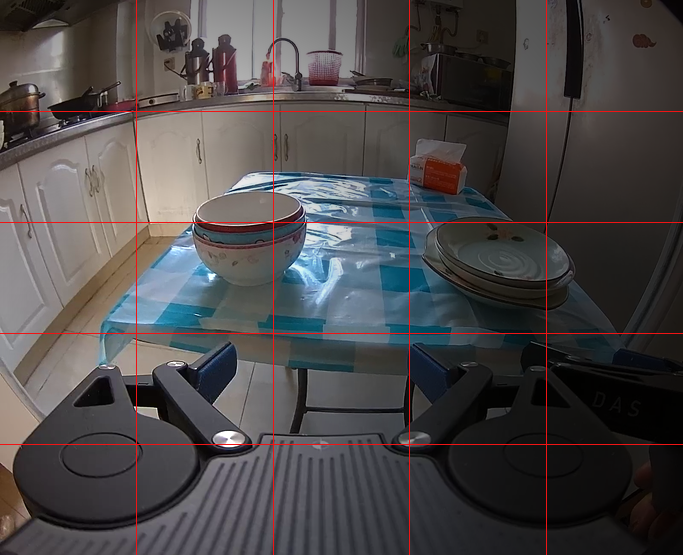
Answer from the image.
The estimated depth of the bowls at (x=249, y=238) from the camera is 28.0 cm.
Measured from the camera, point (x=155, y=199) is 151.3 cm away.
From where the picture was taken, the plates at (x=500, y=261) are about 32.6 cm away.
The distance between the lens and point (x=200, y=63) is 141.7 cm.
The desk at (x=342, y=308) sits 29.9 cm from the camera.
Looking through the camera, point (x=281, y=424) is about 76.4 cm away.
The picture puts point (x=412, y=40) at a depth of 145.3 cm.
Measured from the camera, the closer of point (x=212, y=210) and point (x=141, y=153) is point (x=212, y=210).
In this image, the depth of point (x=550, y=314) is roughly 29.8 cm.
